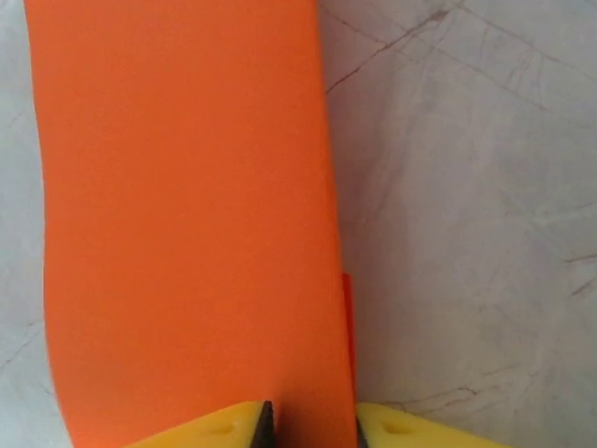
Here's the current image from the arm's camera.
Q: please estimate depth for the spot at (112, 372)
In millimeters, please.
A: 124 millimeters
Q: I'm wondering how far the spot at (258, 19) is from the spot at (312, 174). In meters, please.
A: 0.032 meters
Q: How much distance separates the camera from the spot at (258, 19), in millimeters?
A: 95 millimeters
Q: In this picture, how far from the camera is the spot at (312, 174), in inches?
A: 3.6 inches
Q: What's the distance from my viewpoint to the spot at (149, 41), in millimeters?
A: 109 millimeters
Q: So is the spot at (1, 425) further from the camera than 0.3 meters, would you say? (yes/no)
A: No
